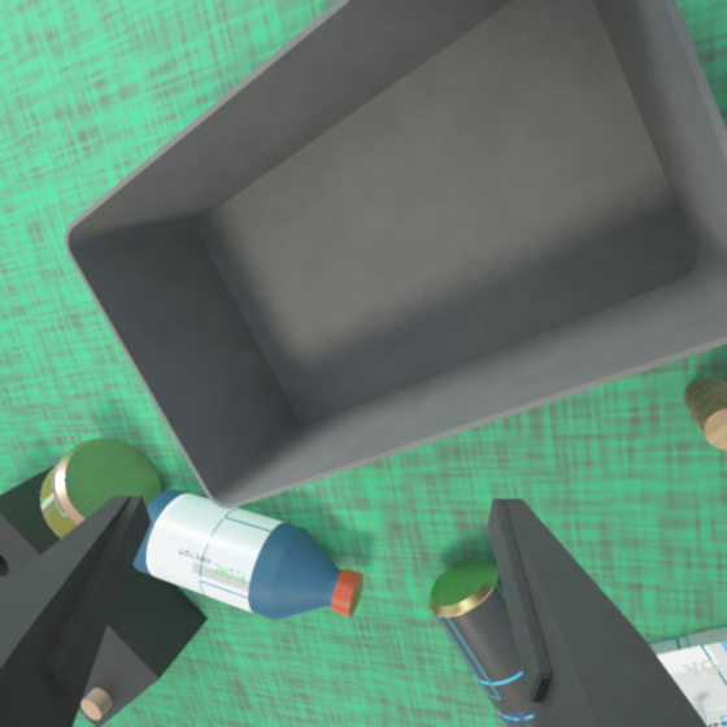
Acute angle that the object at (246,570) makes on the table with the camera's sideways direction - 4°
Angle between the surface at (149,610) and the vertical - 0°
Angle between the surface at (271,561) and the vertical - 39°
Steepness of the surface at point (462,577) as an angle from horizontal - 90°
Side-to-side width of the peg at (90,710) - 2 centimeters
